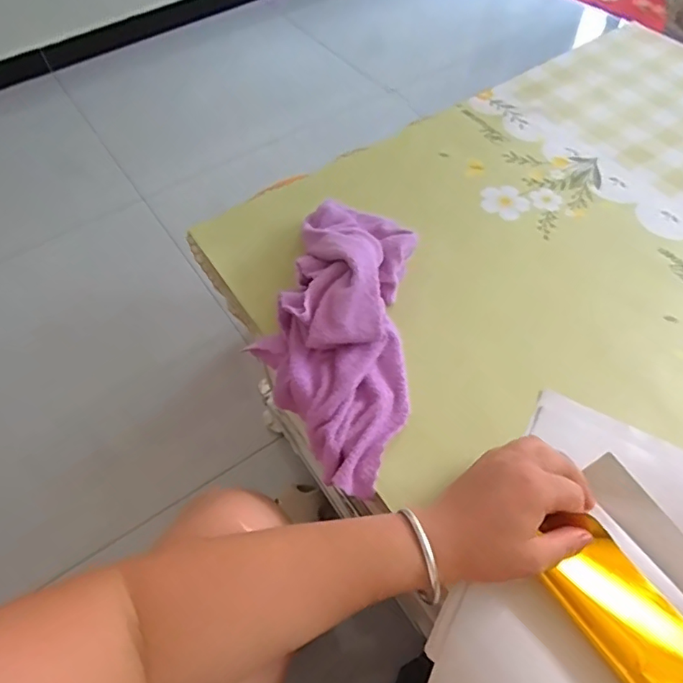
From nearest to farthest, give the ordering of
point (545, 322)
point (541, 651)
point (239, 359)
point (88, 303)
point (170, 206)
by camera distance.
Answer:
point (541, 651)
point (545, 322)
point (88, 303)
point (239, 359)
point (170, 206)

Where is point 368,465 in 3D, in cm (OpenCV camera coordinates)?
(2.2, 10.3, 44.8)

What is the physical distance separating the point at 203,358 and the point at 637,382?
89.7cm

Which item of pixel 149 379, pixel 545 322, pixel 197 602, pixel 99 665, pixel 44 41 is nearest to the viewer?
pixel 99 665

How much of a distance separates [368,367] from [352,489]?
0.367 ft

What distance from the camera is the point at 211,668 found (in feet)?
1.113

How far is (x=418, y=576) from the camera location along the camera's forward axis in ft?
1.174

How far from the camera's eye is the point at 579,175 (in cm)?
65.2

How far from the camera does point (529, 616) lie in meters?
0.381

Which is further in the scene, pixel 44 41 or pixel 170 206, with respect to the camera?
pixel 44 41

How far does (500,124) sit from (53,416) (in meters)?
1.032

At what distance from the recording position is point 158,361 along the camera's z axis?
110.9 centimetres

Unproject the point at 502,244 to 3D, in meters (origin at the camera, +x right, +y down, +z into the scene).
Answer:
(0.177, -0.107, 0.593)

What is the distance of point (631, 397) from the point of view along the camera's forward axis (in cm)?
50.0

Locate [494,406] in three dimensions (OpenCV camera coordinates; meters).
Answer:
(0.149, 0.063, 0.522)

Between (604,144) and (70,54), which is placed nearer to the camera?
(604,144)

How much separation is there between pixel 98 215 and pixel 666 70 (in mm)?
1177

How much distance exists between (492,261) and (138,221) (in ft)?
3.427

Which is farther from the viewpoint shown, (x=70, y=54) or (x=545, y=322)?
(x=70, y=54)

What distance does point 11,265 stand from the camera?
119.2 cm

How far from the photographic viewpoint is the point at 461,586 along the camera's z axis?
395 millimetres

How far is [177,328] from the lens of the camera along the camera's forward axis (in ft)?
3.645

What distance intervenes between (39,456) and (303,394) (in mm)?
994
